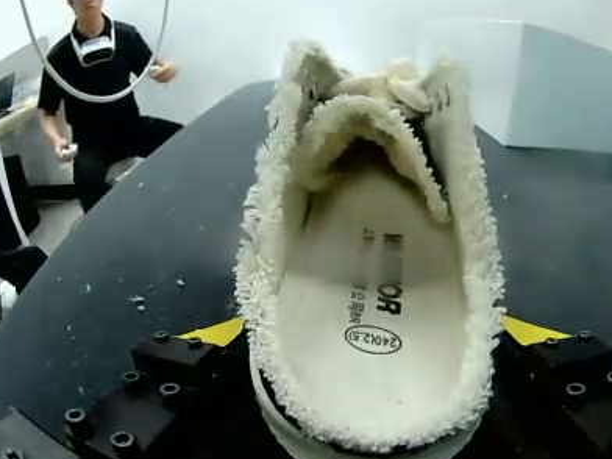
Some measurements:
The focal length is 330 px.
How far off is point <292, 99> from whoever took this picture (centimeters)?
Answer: 10.7
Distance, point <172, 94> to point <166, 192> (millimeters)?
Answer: 1501
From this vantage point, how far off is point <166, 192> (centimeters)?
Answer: 24.1
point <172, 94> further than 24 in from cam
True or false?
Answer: true
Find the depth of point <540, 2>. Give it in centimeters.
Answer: 91.1
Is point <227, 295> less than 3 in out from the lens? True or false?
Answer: false
